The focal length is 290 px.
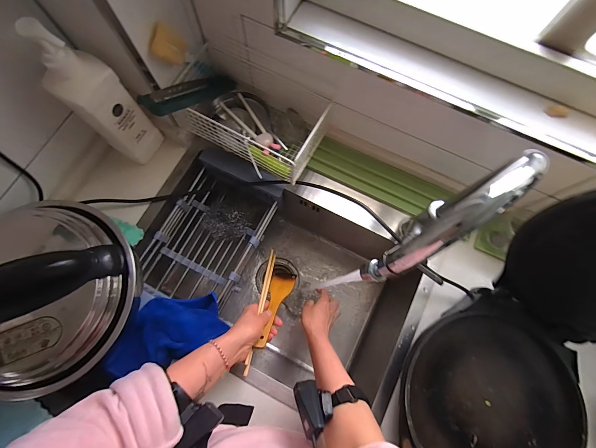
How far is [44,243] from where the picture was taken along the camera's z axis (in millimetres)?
510

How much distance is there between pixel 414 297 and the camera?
56.2 centimetres

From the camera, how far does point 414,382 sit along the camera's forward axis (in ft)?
1.532

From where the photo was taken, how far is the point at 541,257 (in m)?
0.426

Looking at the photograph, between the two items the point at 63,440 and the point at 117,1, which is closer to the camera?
the point at 63,440

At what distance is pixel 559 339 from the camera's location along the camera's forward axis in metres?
0.481

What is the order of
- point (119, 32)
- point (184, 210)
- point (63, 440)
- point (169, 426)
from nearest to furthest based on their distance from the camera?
1. point (63, 440)
2. point (169, 426)
3. point (119, 32)
4. point (184, 210)

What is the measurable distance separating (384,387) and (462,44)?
0.586m

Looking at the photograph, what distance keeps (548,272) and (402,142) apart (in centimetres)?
36.4

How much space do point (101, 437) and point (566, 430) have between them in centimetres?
65.1

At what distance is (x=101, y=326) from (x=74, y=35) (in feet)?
1.540

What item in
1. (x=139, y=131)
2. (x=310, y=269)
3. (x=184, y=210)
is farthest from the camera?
(x=310, y=269)

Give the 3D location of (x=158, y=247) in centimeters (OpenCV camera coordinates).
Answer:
(-29.9, 5.0, 62.4)

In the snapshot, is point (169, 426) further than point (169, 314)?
No

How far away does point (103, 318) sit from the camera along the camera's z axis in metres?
0.440

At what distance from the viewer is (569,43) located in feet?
1.249

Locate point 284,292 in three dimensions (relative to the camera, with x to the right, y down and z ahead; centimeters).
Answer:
(-2.8, 14.5, 61.5)

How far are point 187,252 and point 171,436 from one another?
0.377 meters

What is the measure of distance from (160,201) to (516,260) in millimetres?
644

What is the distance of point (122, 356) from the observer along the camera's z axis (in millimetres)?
505

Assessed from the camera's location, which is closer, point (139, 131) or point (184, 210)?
point (139, 131)

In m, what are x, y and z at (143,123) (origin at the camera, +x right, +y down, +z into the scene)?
(-0.296, -0.193, 0.560)

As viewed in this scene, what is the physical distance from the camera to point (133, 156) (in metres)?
0.583
